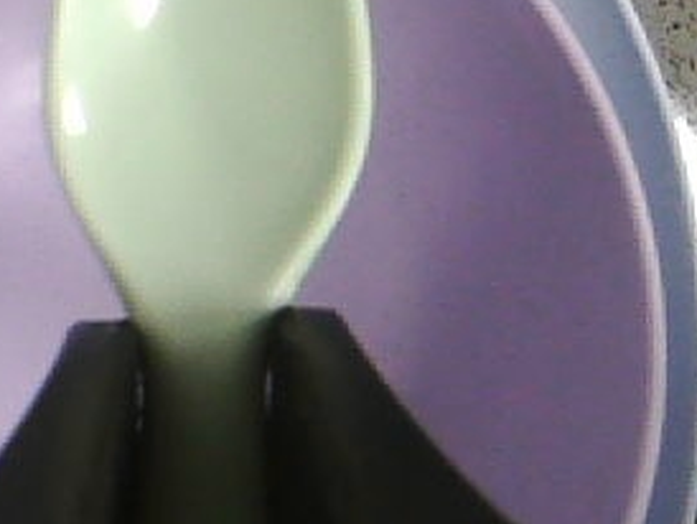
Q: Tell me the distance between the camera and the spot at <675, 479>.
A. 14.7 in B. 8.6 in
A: B
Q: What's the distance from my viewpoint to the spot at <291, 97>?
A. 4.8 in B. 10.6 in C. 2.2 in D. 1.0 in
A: A
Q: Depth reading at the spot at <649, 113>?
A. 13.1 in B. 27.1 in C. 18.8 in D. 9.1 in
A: D
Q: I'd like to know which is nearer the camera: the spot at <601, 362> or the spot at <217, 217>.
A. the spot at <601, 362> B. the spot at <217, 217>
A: B
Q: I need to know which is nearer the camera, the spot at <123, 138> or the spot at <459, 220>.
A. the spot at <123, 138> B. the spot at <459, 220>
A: A
